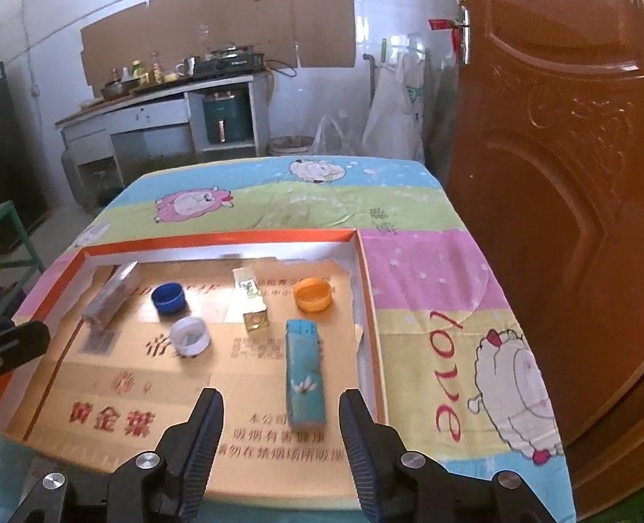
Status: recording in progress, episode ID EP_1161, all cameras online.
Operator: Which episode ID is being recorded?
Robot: The episode ID is EP_1161.
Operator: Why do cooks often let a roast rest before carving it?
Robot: Resting helps the meat keep more of its juices when it is cut.
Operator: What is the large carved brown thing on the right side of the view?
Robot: A wooden door.
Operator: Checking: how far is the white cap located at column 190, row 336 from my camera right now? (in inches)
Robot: 8.9
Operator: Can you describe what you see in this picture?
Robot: A black gripper is in front of a tray with an orange rim holding small boxes and bottle caps, on a table with a colourful sheep-patterned cloth, with a wooden door and a cooking area behind.
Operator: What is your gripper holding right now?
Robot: Nothing.
